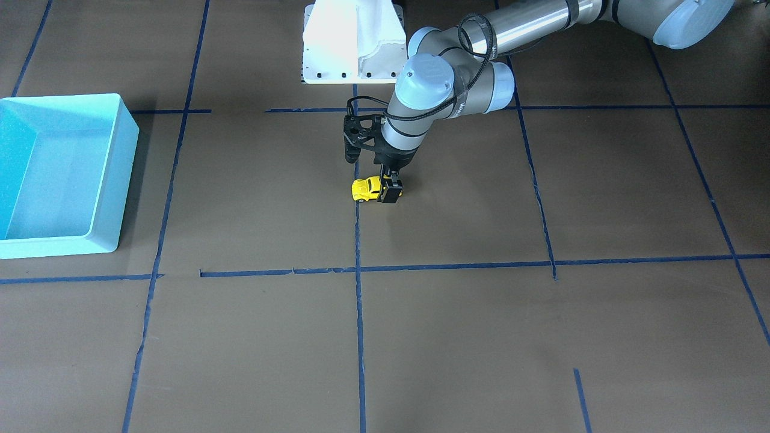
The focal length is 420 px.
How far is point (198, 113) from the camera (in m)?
0.969
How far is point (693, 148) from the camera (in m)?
1.000
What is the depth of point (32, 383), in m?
0.724
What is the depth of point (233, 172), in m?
0.915
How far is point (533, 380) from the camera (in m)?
0.759
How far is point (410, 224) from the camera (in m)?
0.878
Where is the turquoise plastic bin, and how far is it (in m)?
(68, 163), 0.896 m
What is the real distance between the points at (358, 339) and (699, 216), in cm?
79.1
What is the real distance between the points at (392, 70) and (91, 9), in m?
0.810
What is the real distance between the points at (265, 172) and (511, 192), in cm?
54.7
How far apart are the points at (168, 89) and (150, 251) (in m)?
0.415
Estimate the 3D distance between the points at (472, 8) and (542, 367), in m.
0.943
